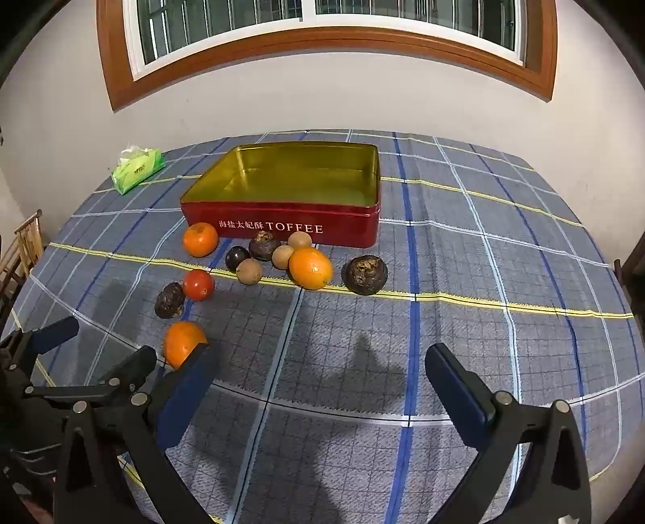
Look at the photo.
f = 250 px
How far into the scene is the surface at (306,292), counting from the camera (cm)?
about 22.4 cm
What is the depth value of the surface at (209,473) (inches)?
about 4.8 in
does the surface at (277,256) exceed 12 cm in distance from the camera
yep
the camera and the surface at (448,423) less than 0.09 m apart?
nope
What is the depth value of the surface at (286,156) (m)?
about 0.367 m
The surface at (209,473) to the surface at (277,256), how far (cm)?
about 19.8 cm
